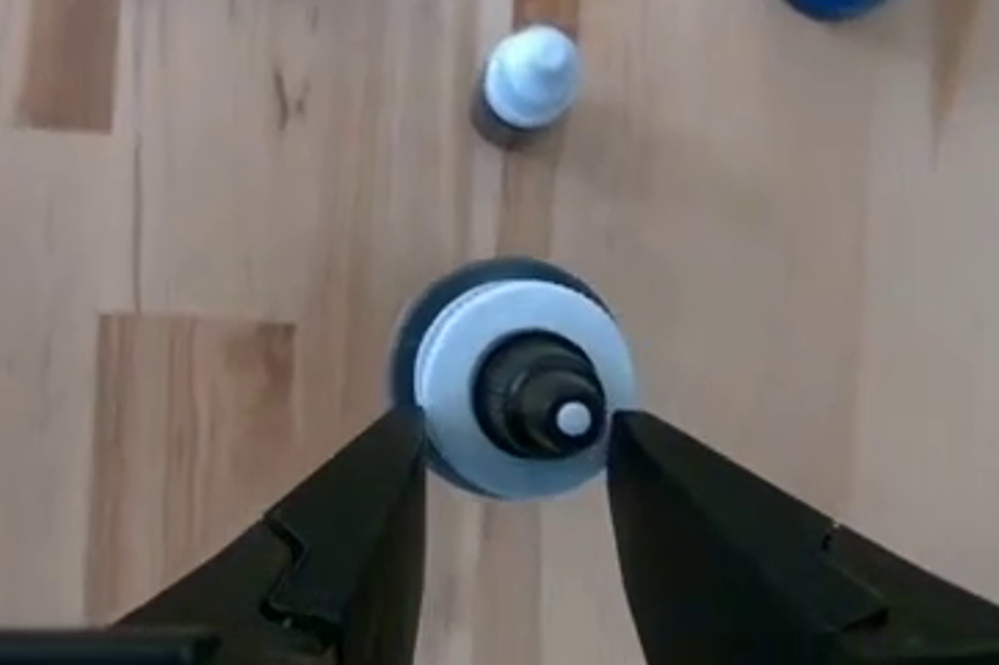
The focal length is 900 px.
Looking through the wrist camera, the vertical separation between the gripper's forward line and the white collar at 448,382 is nine millimetres up.
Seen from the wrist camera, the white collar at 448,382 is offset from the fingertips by ten millimetres left.
